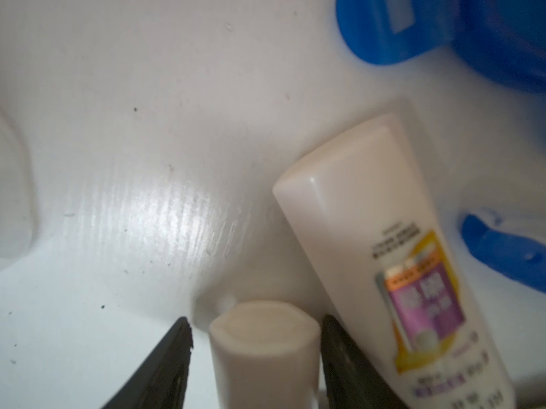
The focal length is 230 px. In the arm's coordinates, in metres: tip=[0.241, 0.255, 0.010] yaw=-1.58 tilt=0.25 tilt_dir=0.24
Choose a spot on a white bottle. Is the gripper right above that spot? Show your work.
White bottle: at (428, 372)
Going straight down, the gripper lands at: (253, 330)
Error right in the picture ~ 0.054 m
Error up in the picture ~ 0.007 m, after correcting for the viewing angle (in raw pixels, the point is below the landing spot)
Picture right, in the arm's axes = (cos(yaw), sin(yaw)) = (cos(-1.58), sin(-1.58)) = (-0.009, -1.000)
Picture up, in the arm's axes = (-sin(yaw), cos(yaw)) = (1.000, -0.009)
Move = error right * picture right + error up * picture up = 0.054 * (-0.009, -1.000) + 0.007 * (1.000, -0.009) = (0.007, -0.054) m
New position = tip + move = (0.241, 0.255) + (0.007, -0.054) = (0.248, 0.201) m
Distance to move = sqrt(0.007**2 + (-0.054)**2) = 0.054 m
Lined up (within 0.02 m)? 0.054 >= 0.02, so no
